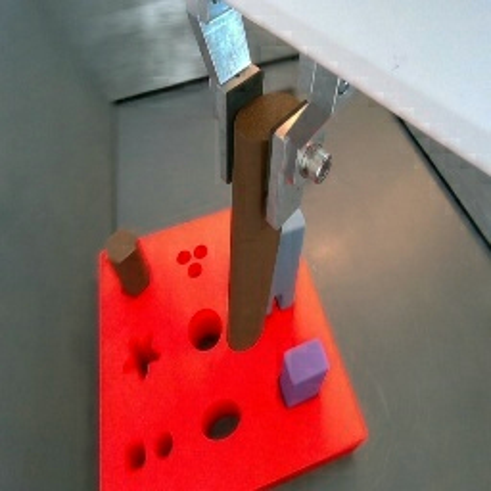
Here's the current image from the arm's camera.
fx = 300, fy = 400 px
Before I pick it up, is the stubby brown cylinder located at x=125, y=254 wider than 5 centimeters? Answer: No
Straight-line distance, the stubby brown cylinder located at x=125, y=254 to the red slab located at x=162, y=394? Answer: 10.7 centimeters
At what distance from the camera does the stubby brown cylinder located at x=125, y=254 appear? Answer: 29.5 centimeters
